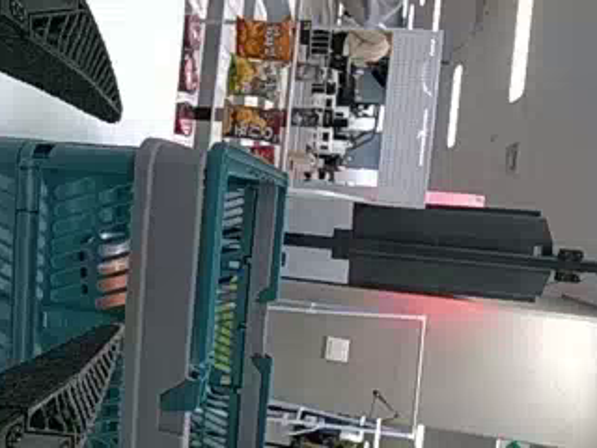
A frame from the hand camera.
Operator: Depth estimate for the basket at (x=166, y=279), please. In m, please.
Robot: about 0.27m
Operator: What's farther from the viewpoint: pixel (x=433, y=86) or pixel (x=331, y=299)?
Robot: pixel (x=331, y=299)
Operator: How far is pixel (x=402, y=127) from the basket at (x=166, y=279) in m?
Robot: about 1.49m
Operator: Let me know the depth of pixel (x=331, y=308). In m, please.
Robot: about 2.23m
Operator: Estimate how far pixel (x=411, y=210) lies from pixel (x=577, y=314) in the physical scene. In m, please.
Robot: about 1.30m
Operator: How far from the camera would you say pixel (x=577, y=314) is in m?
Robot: about 2.17m
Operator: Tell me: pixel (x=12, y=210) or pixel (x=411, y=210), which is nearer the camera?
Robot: pixel (x=12, y=210)
